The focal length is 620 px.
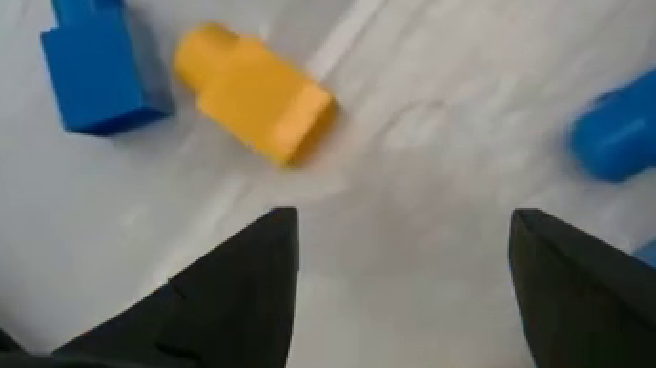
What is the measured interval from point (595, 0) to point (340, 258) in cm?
13.9

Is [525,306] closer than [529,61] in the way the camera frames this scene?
Yes

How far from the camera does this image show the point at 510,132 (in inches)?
9.24

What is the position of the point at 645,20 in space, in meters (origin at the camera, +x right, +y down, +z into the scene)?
(0.121, -0.062, 0.230)

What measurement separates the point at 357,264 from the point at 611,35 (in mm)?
131

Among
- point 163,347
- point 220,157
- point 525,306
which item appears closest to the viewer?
point 163,347

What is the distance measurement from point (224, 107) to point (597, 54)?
5.59 inches

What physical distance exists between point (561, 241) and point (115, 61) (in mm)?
171

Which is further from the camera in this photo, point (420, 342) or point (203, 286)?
point (420, 342)

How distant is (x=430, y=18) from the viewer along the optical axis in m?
0.24

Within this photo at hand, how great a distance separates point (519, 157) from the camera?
0.23m

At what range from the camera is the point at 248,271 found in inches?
3.17

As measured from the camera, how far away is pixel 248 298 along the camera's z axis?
7.6 centimetres

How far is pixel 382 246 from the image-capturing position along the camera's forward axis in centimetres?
24.0

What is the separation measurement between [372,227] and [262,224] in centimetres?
14.5

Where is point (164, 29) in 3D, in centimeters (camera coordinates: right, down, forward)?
(-6.6, -6.3, 24.6)

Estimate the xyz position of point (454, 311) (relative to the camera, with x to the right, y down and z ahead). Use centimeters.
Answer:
(4.8, 4.8, 23.8)

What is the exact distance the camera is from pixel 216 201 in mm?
245

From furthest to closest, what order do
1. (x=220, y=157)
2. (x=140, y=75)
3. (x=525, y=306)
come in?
(x=220, y=157), (x=140, y=75), (x=525, y=306)

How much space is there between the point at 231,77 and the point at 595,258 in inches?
5.93

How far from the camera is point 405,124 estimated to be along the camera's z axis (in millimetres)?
238

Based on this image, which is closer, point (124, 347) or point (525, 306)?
point (124, 347)

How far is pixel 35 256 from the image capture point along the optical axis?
0.25 m
